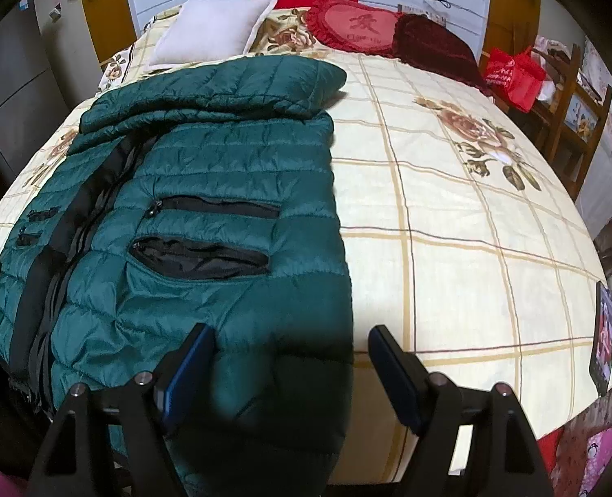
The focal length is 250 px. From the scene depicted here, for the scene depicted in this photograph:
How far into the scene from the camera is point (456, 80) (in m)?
0.668

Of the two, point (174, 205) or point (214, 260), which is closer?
point (214, 260)

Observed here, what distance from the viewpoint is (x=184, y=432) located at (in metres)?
0.084

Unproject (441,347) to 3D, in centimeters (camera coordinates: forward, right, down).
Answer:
(14.0, 9.2, 6.5)

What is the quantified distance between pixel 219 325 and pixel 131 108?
1.053ft

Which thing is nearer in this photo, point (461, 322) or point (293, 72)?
point (461, 322)

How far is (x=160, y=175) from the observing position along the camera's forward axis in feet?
0.657

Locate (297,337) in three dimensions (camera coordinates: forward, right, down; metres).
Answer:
(0.115, -0.004, 0.043)

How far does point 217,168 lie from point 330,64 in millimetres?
270

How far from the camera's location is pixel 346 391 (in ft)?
0.331

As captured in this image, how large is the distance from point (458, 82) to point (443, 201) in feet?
2.330

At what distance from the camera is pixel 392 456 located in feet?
0.333

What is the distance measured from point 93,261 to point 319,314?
17.1cm

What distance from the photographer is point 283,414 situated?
0.091 metres

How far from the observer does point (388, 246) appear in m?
0.185

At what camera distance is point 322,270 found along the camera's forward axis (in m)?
0.140

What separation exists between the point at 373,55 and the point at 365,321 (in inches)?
41.06

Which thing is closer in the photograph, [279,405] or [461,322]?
[279,405]

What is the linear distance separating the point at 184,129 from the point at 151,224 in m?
0.155

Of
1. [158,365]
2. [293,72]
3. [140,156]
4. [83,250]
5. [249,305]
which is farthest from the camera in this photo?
[293,72]

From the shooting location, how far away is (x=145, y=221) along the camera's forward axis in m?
0.169

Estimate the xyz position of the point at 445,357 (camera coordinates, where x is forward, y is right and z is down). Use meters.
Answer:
(0.136, 0.094, 0.070)

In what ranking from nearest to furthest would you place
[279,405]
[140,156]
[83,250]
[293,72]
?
[279,405] → [83,250] → [140,156] → [293,72]
